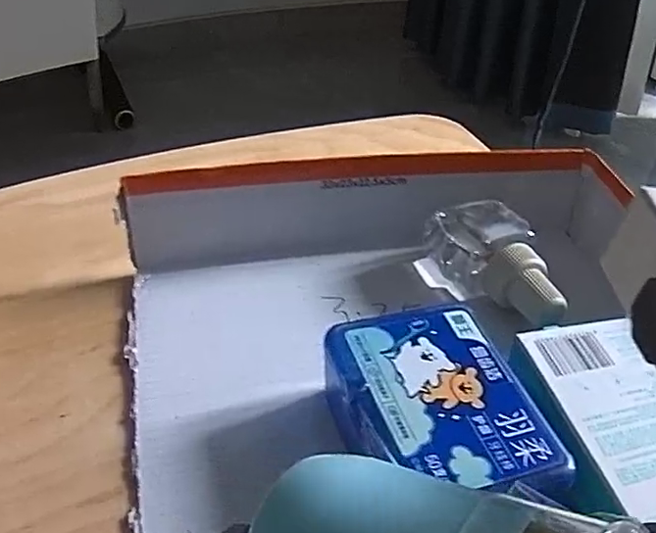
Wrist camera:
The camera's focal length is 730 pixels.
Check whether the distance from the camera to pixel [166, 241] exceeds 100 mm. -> yes
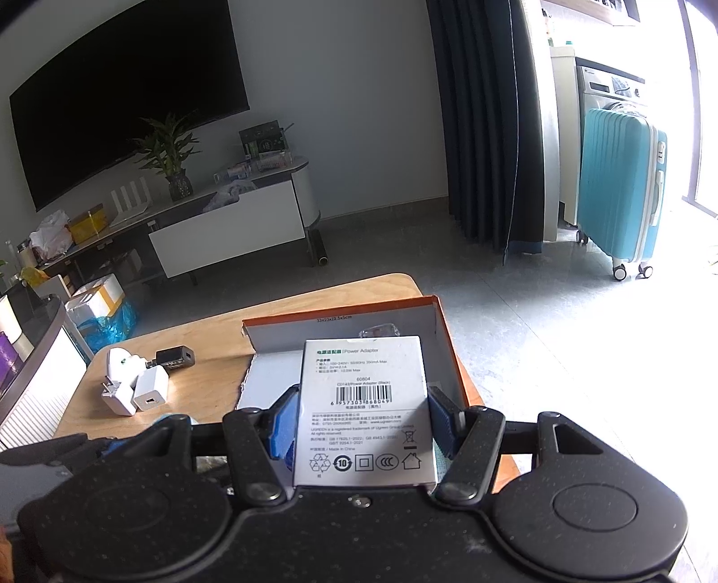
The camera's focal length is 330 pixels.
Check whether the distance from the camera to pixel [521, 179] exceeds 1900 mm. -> no
